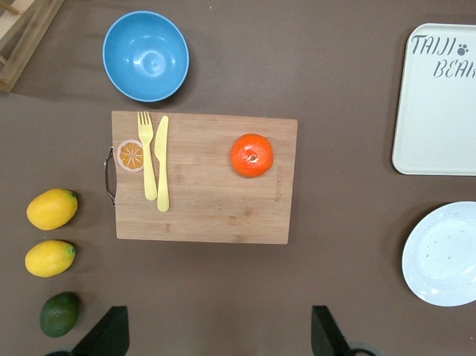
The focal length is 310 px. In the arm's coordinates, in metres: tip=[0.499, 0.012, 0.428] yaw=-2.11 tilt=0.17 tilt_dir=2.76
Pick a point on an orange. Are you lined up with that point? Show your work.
Orange: pixel (251, 156)
Spot straight below the gripper: (228, 172)
Gap right in the image: about 0.038 m
Gap up in the image: about 0.036 m
Image right, in the arm's axes = (cos(yaw), sin(yaw)) = (cos(-2.11), sin(-2.11)) = (-0.513, -0.858)
Image up, in the arm's axes = (-sin(yaw), cos(yaw)) = (0.858, -0.513)
Move = gap right * image right + gap up * image up = 0.038 * (-0.513, -0.858) + 0.036 * (0.858, -0.513) = (0.011, -0.051) m
Goal = tip + move = (0.499, 0.012) + (0.011, -0.051) = (0.510, -0.039) m
Distance to move = sqrt(0.011^2 + (-0.051)^2) = 0.052 m
Lined up (within 0.02 m)? 0.052 >= 0.02, so no
